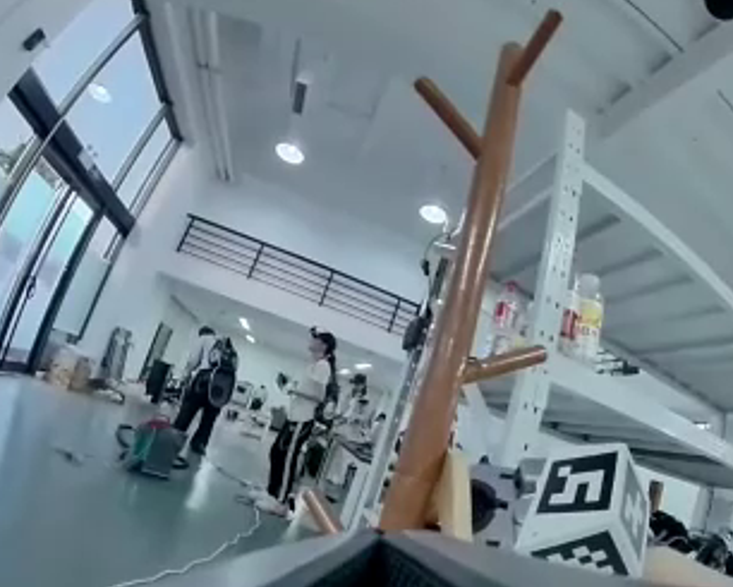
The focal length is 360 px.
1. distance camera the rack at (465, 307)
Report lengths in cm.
Depth: 26.0 centimeters.
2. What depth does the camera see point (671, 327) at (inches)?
About 39.4 inches from the camera.
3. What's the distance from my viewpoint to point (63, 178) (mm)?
Its depth is about 3037 millimeters.
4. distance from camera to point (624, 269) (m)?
Somewhere near 0.867 meters.
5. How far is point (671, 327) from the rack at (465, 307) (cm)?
It comes to 121.3 centimeters.
